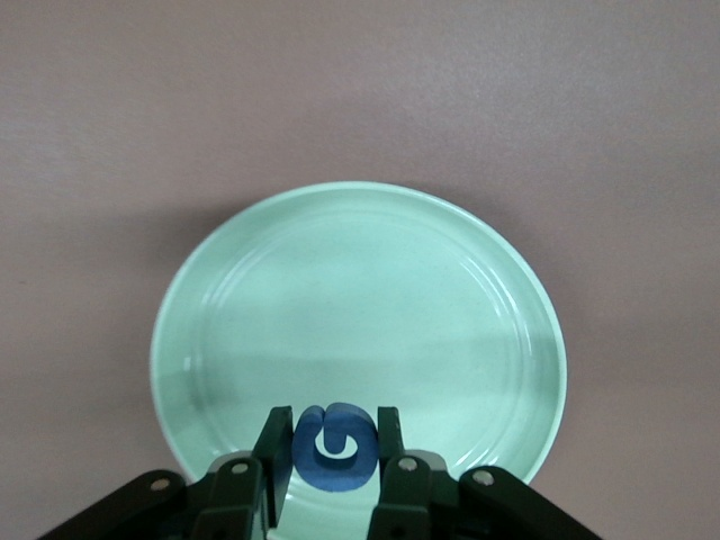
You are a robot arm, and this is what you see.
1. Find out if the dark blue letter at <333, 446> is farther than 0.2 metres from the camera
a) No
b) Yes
a)
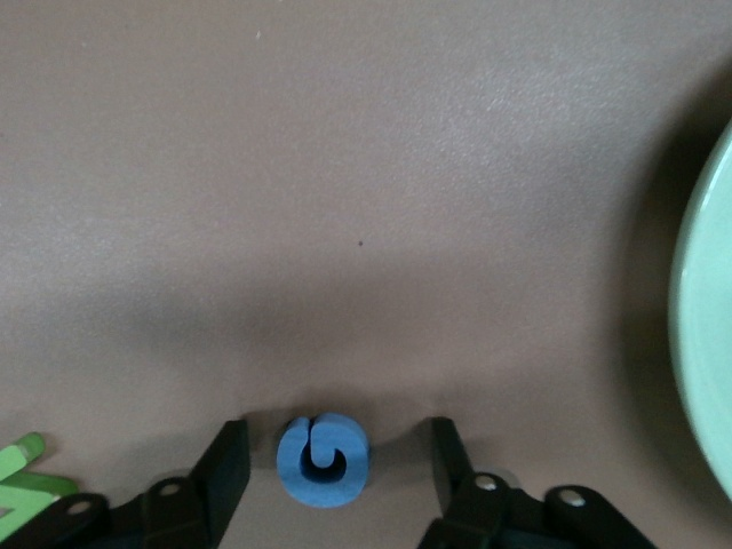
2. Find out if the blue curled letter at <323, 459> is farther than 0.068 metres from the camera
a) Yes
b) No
a)
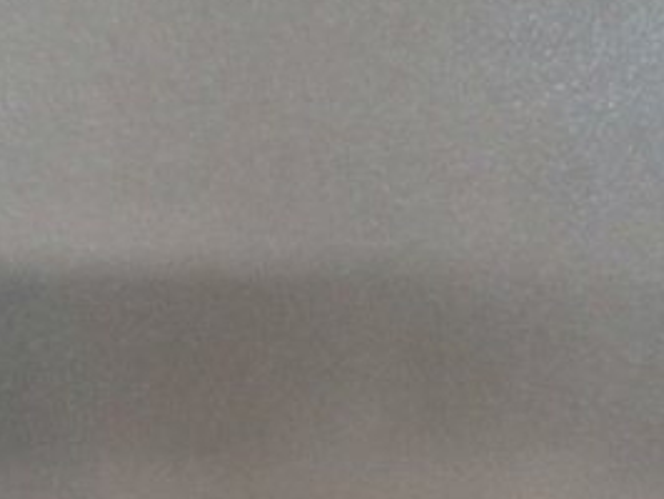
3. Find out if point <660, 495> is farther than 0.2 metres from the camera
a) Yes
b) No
b)
